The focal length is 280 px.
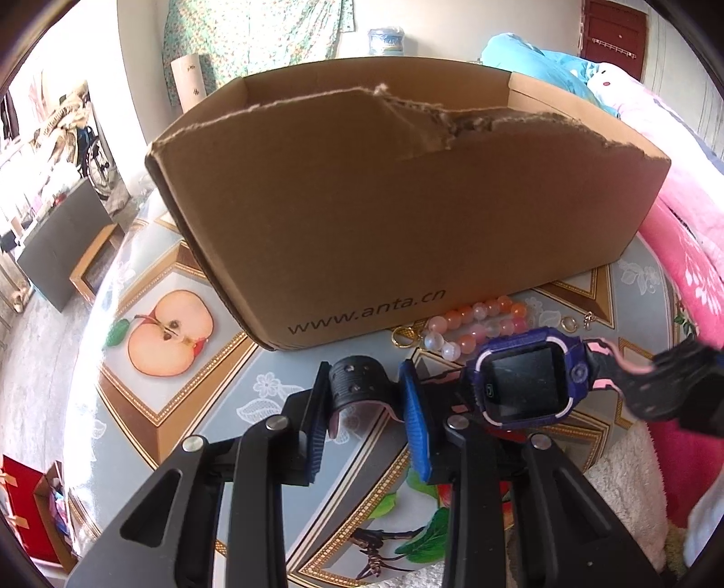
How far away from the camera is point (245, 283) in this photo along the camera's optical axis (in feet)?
0.309

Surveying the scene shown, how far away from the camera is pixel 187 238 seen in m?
0.074

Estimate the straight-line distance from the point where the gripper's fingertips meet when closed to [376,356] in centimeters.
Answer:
1.6

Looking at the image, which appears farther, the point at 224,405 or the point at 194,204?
the point at 224,405

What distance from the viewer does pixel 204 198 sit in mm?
64

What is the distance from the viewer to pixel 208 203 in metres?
0.065

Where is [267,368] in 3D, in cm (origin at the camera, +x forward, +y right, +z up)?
(13.9, -5.0, -3.3)

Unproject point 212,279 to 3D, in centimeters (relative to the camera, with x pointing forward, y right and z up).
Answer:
(9.1, -5.4, 1.0)

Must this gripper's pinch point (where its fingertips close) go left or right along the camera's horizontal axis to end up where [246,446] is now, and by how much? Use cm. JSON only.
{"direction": "left", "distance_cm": 3.2}

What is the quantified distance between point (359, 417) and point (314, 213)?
0.092 m

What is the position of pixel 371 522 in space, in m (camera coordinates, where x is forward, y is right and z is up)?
(0.095, 0.004, -0.093)

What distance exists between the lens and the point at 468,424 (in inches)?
2.99

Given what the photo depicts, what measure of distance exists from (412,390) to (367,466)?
47 mm

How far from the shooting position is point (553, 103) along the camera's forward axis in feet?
0.564

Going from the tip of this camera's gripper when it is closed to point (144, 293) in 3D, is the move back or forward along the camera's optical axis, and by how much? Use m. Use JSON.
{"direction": "forward", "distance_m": 0.038}

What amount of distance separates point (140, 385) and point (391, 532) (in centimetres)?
16.1

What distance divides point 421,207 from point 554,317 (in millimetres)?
129

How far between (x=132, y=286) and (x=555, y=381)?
277mm

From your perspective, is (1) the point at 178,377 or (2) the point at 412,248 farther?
(1) the point at 178,377

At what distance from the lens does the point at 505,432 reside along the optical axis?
0.113m

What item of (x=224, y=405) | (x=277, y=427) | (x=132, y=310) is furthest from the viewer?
(x=132, y=310)

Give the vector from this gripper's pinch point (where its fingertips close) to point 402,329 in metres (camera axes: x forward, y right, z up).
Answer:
(0.019, 0.022, 0.022)

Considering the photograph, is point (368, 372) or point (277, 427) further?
point (368, 372)

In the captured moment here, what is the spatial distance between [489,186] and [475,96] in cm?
24.7

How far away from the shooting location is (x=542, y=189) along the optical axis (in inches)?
3.44

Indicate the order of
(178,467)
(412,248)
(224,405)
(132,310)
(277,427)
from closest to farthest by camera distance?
(178,467) → (277,427) → (412,248) → (224,405) → (132,310)

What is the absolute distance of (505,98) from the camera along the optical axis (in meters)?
0.225
